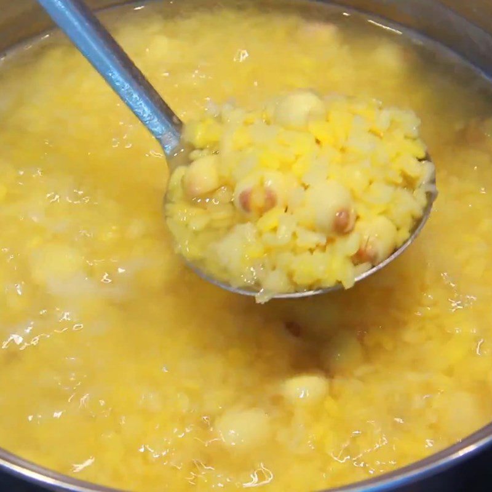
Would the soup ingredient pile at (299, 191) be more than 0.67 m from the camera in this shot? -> no
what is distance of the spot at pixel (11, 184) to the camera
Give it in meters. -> approx. 0.38 m
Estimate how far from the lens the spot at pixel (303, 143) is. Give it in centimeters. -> approx. 31 cm
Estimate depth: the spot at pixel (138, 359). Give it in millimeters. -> approx. 327 mm
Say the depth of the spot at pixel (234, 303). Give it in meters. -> approx. 0.34 m
